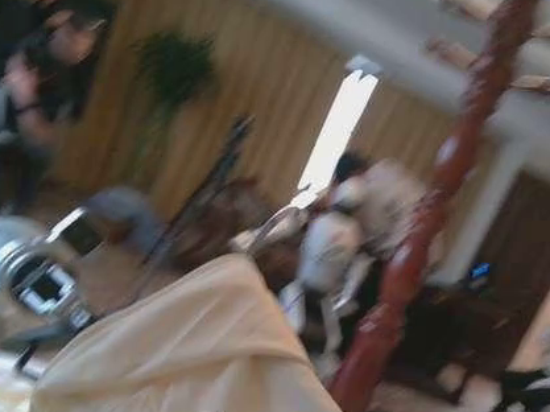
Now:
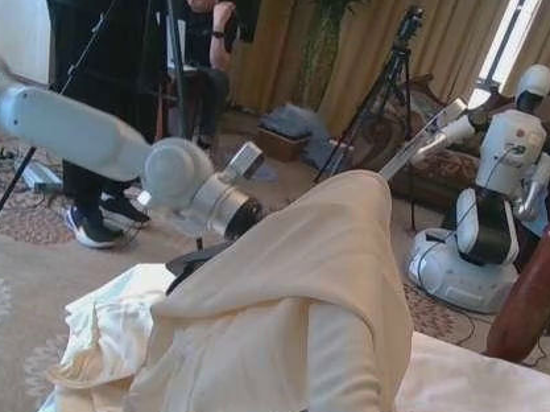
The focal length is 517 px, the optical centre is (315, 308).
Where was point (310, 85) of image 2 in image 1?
[140, 172]
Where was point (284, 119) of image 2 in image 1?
[112, 202]
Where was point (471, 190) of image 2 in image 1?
[294, 285]
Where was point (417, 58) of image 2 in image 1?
[244, 162]
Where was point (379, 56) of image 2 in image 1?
[209, 154]
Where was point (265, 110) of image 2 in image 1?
[92, 191]
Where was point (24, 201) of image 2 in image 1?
out of view
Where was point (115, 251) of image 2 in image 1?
out of view
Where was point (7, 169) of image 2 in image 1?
out of view
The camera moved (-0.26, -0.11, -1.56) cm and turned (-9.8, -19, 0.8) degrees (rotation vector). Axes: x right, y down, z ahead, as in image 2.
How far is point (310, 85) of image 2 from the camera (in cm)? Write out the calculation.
Match in image 1: (140, 172)
Lens distortion: small
Without the rotation = (140, 172) rotated by (9.8, 19, -0.8) degrees = (311, 83)
Disparity in y = 83 - 85 = -2 px, too small to triangulate
Depth by eye ≈ 454.1 cm
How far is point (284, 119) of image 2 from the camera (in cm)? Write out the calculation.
Match in image 1: (112, 202)
Lens distortion: small
Without the rotation = (112, 202) rotated by (9.8, 19, -0.8) degrees = (286, 118)
Disparity in x = 286 - 284 = 2 px, too small to triangulate
Depth by eye ≈ 410.9 cm
